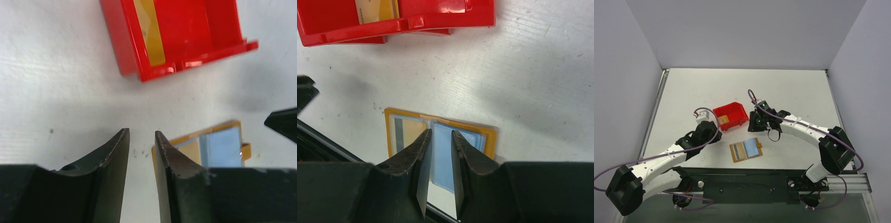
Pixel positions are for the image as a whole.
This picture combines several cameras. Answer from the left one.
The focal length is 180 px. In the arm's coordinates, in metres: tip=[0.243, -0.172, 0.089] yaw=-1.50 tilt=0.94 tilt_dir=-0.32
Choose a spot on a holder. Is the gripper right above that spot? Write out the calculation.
Holder: at (223, 143)
Spot straight below the gripper: (116, 125)
Error right in the image ~ 0.163 m
Error up in the image ~ -0.034 m
Image right, in the arm's axes = (cos(yaw), sin(yaw)) = (cos(-1.50), sin(-1.50)) = (0.071, -0.997)
Image up, in the arm's axes = (-sin(yaw), cos(yaw)) = (0.997, 0.071)
Move = error right * image right + error up * image up = 0.163 * (0.071, -0.997) + (-0.034) * (0.997, 0.071) = (-0.022, -0.165) m
Goal = tip + move = (0.243, -0.172) + (-0.022, -0.165) = (0.221, -0.337) m
Length of the move = sqrt((-0.022)**2 + (-0.165)**2) = 0.166 m
Lined up (within 0.02 m)? 0.166 >= 0.02, so no
